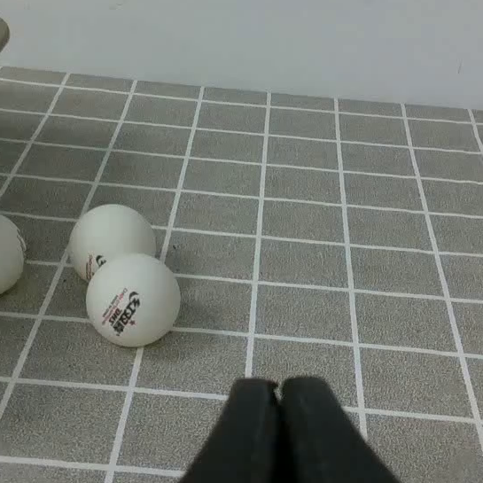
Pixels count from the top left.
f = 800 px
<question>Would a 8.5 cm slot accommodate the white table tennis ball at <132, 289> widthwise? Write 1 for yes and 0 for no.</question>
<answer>1</answer>
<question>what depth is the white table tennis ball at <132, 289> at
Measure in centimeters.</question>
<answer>The camera is 33.9 cm from the white table tennis ball at <132, 289>.</answer>
